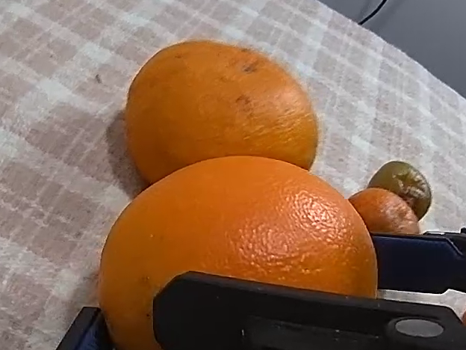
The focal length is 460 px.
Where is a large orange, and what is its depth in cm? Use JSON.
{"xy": [201, 99], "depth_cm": 14.6}
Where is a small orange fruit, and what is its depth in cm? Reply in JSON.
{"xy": [383, 211], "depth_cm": 18.2}
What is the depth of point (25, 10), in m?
0.21
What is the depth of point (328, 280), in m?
0.10
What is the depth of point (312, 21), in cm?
33.1
